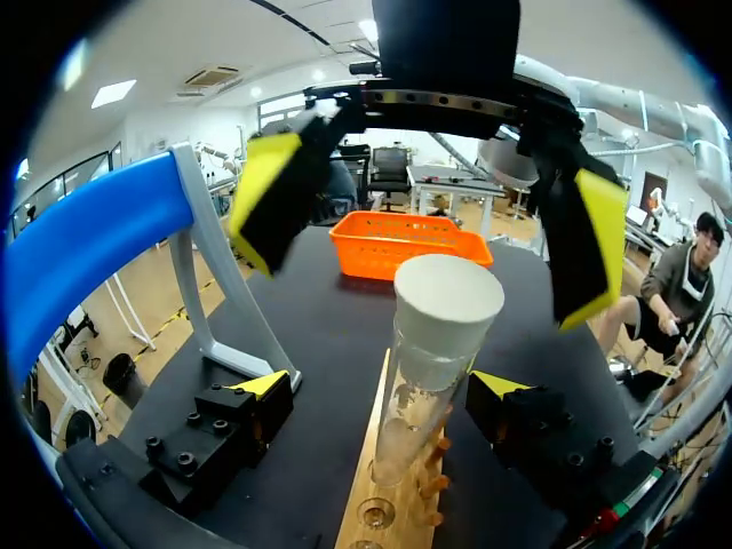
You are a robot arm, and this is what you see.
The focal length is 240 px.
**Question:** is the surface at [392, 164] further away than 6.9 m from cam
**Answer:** No.

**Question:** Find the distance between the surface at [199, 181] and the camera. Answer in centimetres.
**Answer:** 14.5 cm.

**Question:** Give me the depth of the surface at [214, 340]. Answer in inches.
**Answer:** 11.2 in.

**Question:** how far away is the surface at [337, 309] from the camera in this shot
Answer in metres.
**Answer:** 0.384 m.

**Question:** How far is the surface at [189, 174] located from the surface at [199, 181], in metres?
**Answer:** 0.012 m.

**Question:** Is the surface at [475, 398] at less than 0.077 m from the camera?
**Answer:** No.

